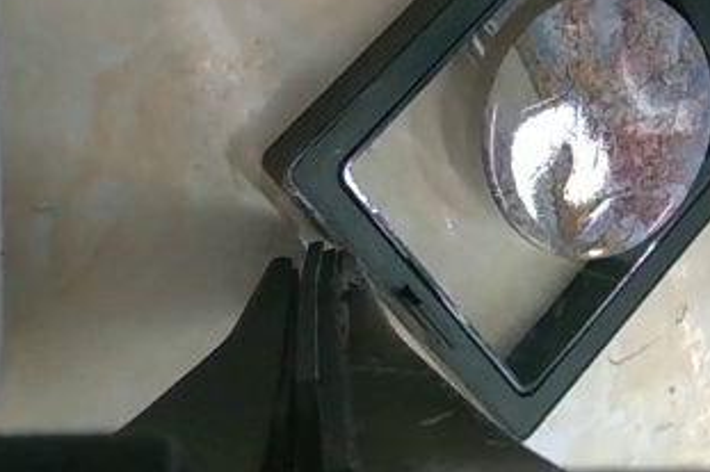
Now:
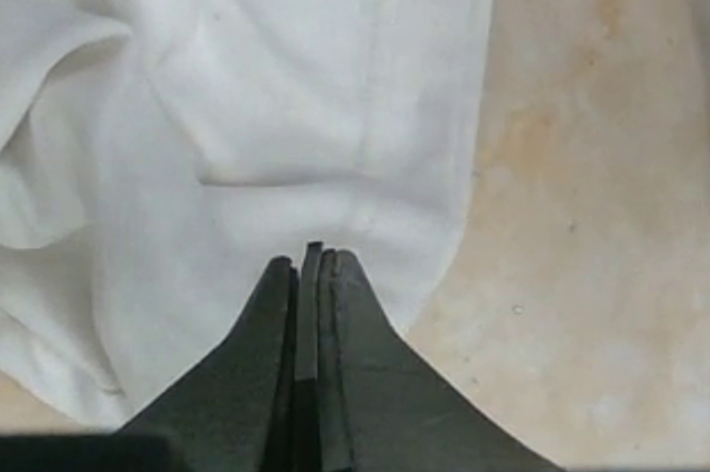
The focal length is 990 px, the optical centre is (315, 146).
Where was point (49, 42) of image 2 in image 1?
out of view
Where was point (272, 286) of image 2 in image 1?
on the gripper
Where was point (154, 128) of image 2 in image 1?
out of view
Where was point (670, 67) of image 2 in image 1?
out of view
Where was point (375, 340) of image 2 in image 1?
on the gripper
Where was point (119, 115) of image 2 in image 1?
out of view
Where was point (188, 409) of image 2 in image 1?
on the gripper
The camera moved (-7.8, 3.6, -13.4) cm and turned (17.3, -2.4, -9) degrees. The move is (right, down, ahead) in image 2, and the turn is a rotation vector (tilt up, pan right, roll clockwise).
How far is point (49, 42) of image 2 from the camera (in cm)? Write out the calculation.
Match in image 1: out of view, so can't triangulate
Depth ≈ 18.2 cm
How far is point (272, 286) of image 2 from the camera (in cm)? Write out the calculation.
Match in image 1: it moves with the camera, so can't triangulate
Depth ≈ 12.9 cm
